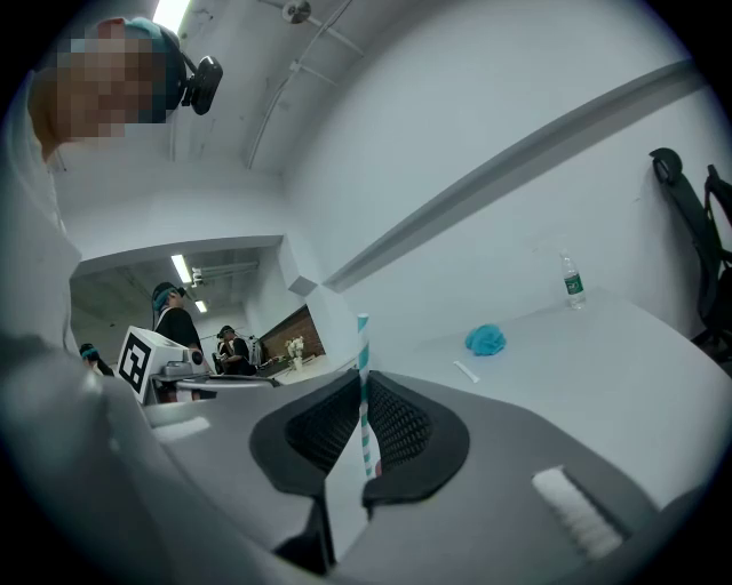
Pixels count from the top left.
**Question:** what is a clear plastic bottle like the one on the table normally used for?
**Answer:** it's normally used for holding water or another drink.

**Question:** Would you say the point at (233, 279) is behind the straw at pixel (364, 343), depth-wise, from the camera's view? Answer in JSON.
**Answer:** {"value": true}

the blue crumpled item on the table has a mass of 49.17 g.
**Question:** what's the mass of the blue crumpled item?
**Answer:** 49.17 g

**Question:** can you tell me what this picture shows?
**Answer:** a fisheye view of a gripper with black jaws holding a striped straw near a white table, with a few people in the background of a white room.

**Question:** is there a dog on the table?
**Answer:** no, there's no dog

